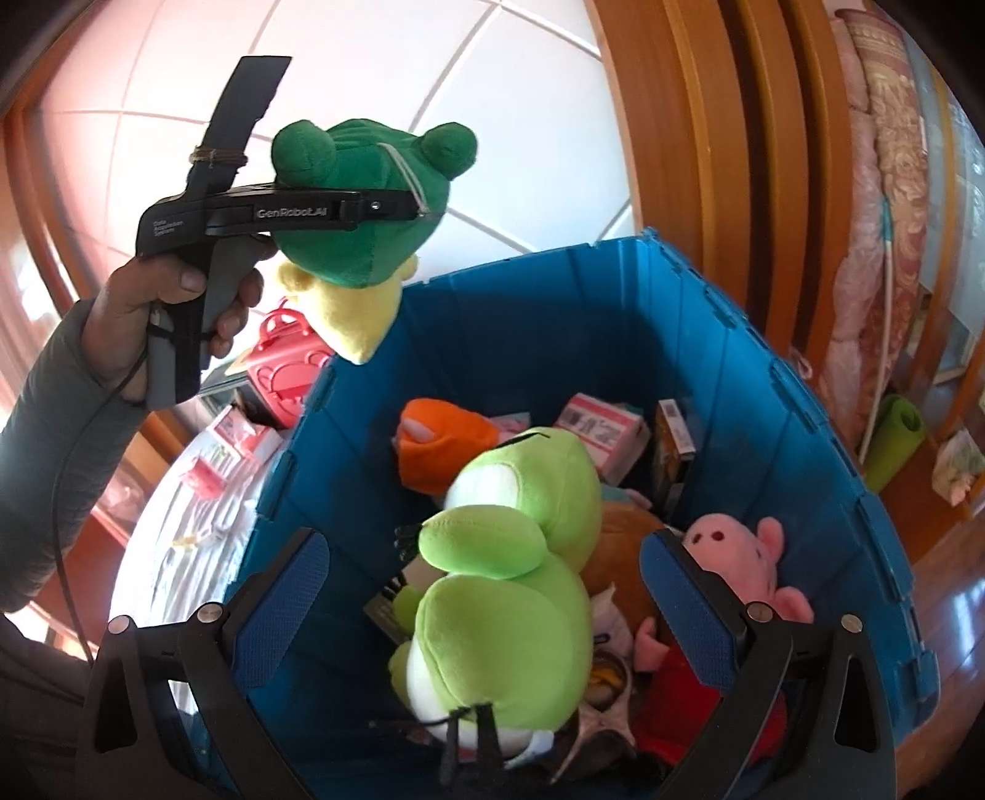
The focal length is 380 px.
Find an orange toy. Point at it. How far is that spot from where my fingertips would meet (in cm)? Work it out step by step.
Where the fingertips would meet: at (488, 525), depth: about 12.9 cm
Orange toy: at (444, 444), depth: about 41.3 cm
Forward = object depth - fingertip depth = 41.3 - 12.9 = 28.4 cm
Right of the fingertips: about -4.6 cm
Down from the fingertips: about -1.1 cm
Total distance = sqrt(forward^2 + right^2 + down^2) = sqrt(28.4^2 + (-4.6)^2 + (-1.1)^2) = 28.8 cm
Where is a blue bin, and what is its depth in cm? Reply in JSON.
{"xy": [554, 307], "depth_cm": 51.0}
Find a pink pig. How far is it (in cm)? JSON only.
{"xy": [732, 554], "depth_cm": 17.5}
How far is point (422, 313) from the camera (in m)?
0.527
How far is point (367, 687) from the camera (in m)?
0.267
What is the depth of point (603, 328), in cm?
52.7
